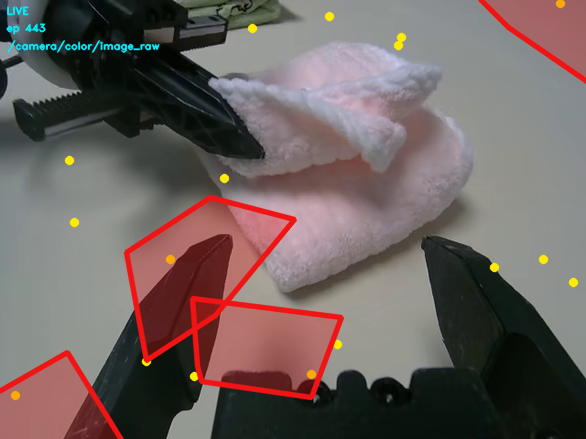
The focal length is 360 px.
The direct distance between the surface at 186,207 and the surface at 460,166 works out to 6.2 in.
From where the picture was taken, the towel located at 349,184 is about 7.7 in away.
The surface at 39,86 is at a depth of 12.1 in.
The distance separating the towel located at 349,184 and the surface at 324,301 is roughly 2.5 in.
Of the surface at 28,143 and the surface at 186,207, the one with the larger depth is the surface at 28,143.
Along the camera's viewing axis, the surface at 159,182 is 9.2 in out.
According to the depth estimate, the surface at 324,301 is 7.1 in from the camera.
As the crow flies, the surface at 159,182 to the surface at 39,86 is 6.9 in.
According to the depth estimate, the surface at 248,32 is 16.0 in from the camera.
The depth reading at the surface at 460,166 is 7.4 in.
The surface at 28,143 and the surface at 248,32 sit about 10.3 in from each other.
